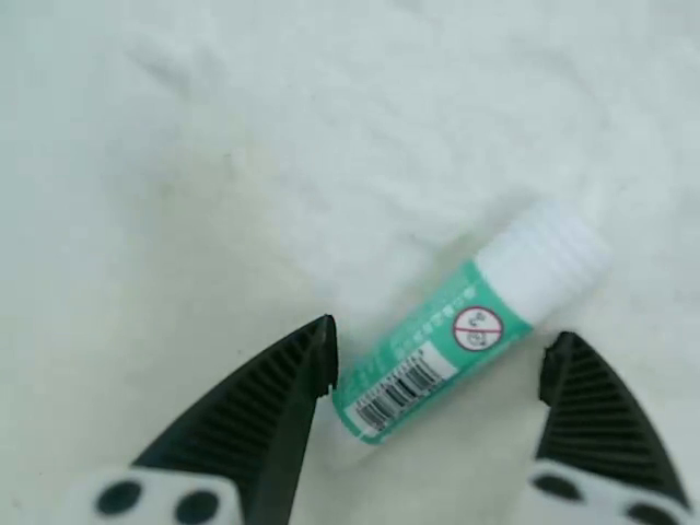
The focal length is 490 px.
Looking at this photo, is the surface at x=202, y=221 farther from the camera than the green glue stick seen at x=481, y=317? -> yes
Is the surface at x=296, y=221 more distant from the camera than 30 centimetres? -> no
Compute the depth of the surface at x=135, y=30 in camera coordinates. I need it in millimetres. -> 141
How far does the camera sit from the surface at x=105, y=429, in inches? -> 7.1
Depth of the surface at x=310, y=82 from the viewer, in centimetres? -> 13.2
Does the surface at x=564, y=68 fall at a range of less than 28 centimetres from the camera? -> yes
